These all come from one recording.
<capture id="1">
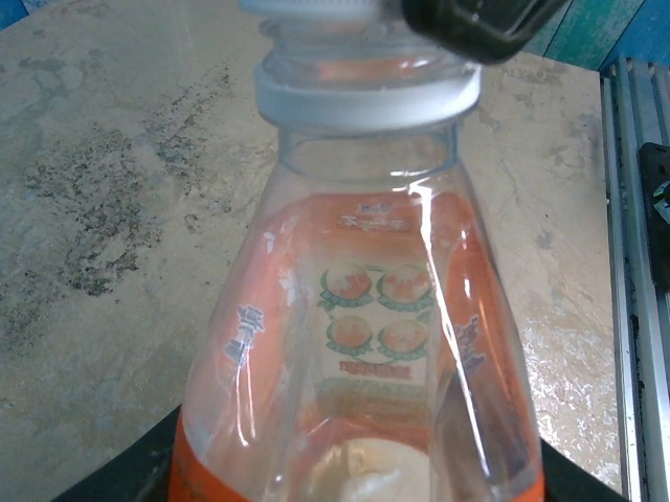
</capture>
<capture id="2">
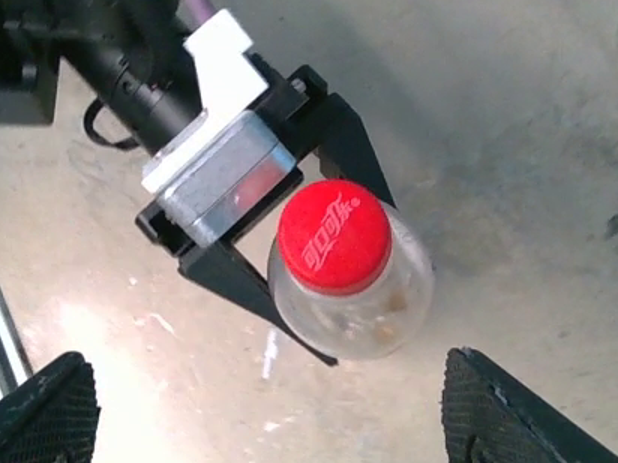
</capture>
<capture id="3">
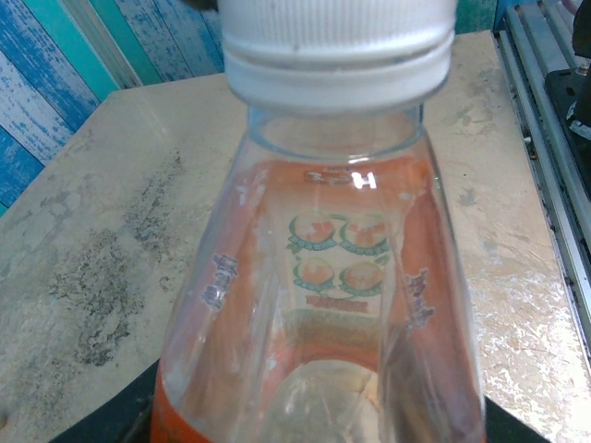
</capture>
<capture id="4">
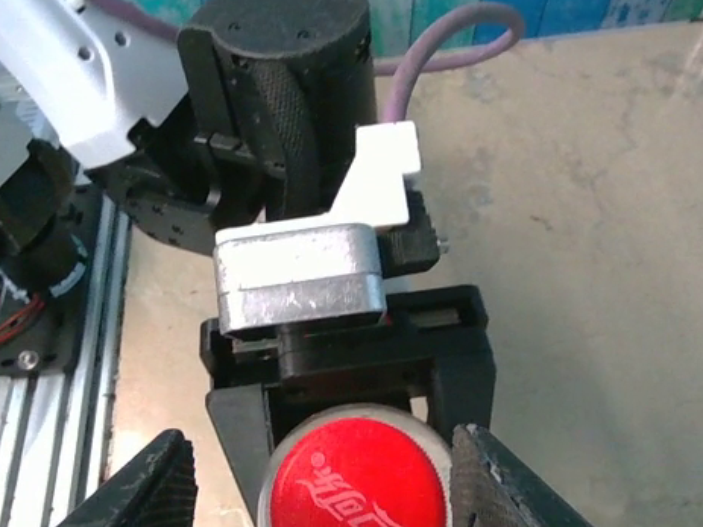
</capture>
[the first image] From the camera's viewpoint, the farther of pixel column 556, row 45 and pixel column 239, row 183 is pixel column 556, row 45.
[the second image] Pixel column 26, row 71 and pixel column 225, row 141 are 13 centimeters apart.
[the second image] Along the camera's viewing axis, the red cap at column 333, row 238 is 15 centimeters out.
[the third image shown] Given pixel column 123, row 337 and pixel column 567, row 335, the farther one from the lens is pixel column 123, row 337.
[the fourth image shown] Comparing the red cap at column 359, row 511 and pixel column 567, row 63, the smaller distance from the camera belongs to the red cap at column 359, row 511.
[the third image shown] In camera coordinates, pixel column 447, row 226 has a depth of 32 centimeters.
